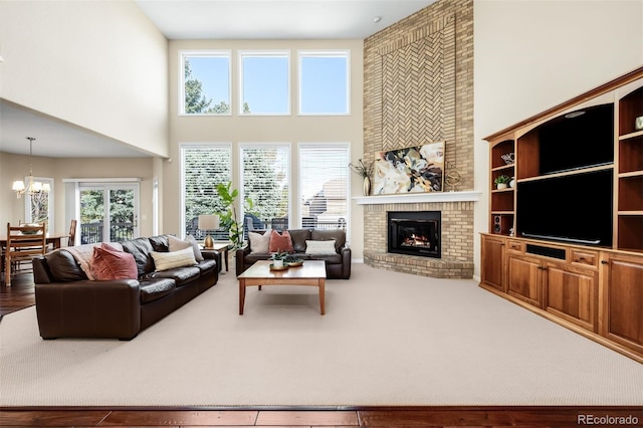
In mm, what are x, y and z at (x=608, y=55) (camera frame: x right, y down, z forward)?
(3345, -1845, 3373)

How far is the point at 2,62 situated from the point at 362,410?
5072 mm

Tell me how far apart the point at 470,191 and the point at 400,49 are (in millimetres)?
3588

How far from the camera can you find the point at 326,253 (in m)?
5.67

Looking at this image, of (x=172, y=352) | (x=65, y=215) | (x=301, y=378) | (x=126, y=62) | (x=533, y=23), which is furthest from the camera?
(x=65, y=215)

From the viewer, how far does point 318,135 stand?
7.26m

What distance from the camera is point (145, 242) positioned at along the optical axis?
14.2 ft

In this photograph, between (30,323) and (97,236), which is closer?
(30,323)

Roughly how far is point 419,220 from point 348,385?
4632 mm

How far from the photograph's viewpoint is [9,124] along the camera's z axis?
479cm

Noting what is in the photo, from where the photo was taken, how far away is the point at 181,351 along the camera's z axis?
266 centimetres

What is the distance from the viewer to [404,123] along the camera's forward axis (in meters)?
6.41

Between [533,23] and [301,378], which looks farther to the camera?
[533,23]

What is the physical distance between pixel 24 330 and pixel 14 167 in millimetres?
6686

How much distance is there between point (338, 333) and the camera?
9.90 feet

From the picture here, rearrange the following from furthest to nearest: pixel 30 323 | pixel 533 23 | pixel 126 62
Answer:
pixel 126 62 → pixel 533 23 → pixel 30 323

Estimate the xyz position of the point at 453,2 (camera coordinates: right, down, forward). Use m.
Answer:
(2.60, -4.17, 5.70)

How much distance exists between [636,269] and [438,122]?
4132mm

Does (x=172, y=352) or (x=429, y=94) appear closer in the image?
(x=172, y=352)

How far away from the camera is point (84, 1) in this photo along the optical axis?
4.43 meters

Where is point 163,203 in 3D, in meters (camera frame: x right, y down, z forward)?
(-4.01, -0.27, 7.32)

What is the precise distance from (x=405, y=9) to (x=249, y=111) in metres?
4.17

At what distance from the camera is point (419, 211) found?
6129mm
